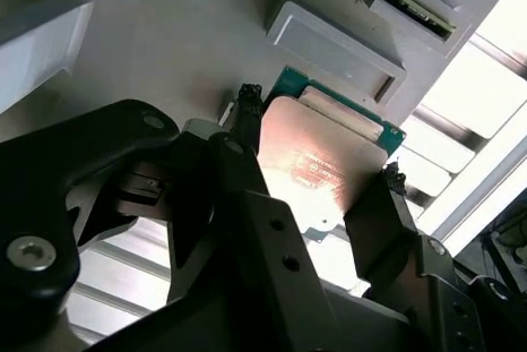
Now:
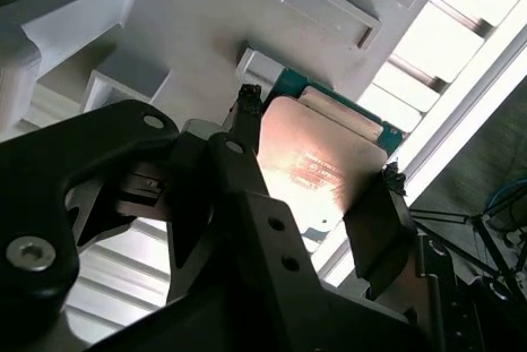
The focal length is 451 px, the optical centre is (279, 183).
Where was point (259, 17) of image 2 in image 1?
[246, 62]
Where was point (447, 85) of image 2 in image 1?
[484, 142]
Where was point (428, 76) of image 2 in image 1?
[459, 128]
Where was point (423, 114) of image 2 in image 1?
[453, 176]
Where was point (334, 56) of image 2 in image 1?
hidden
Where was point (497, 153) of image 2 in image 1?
hidden
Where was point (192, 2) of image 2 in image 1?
[158, 43]
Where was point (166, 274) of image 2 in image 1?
hidden
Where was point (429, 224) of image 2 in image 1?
hidden
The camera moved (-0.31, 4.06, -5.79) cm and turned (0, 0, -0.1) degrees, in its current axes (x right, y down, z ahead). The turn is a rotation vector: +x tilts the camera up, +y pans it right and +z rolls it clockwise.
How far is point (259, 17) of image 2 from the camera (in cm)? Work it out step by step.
Match in image 1: (246, 62)
Lens distortion: small
With the camera's turn undone = (246, 62) rotated by (0, 0, 0.1) degrees = (246, 62)
Shift in y = 62 - 17 = 45 px
Pixels from centre = 62 - 183 = -121 px
Depth = (focal length × move down - pixels from centre × move ahead) / shift = (451 × 4.06 - (-121) × (-5.79)) / 45 = (1831.06 - 700.59) / 45 = 1130.47 / 45 = 25.1 cm
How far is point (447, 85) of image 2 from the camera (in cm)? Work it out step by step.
Match in image 1: (484, 142)
Lens distortion: small
With the camera's turn undone = (484, 142) rotated by (0, 0, 0.1) degrees = (484, 142)
Shift in y = 142 - 85 = 57 px
Pixels from centre = 142 - 183 = -41 px
Depth = (focal length × move down - pixels from centre × move ahead) / shift = (451 × 4.06 - (-41) × (-5.79)) / 57 = (1831.06 - 237.39) / 57 = 1593.67 / 57 = 28.0 cm
